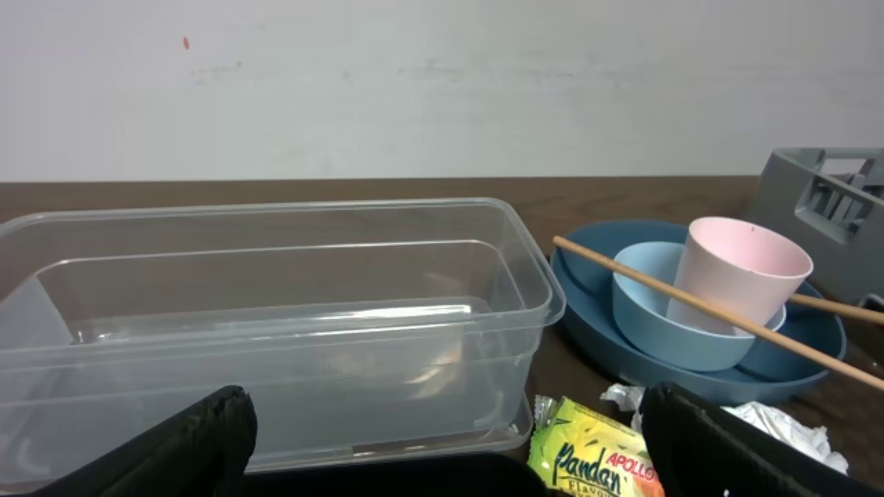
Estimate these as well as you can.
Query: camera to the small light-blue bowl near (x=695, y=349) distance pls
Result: About 30.2cm
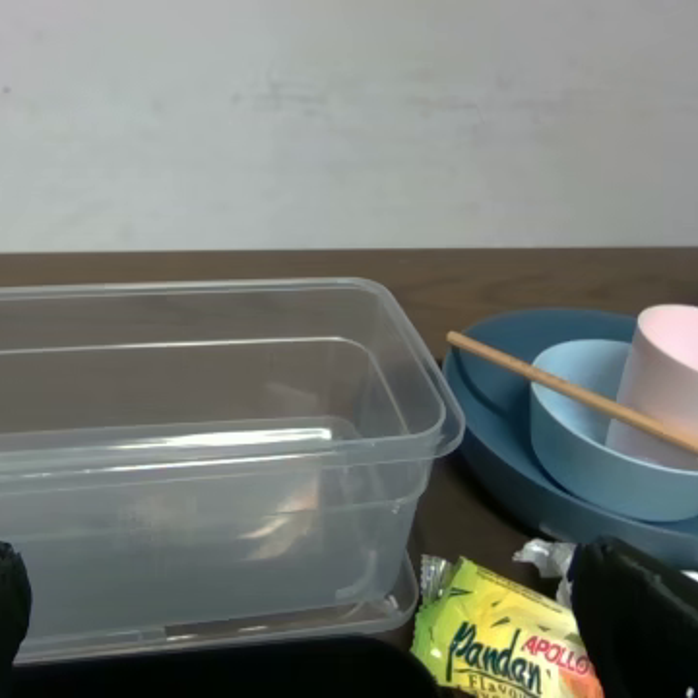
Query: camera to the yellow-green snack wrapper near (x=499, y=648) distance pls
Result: About 23.4cm
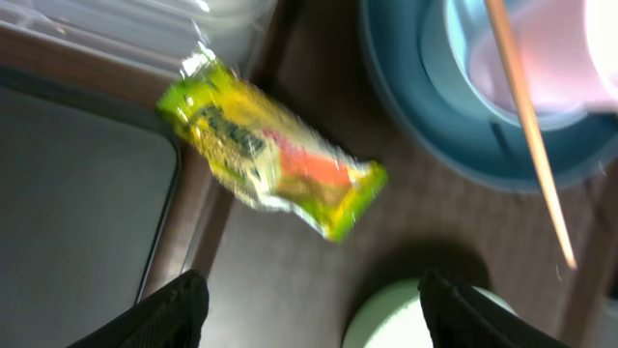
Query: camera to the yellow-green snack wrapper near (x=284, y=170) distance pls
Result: About 17.9cm
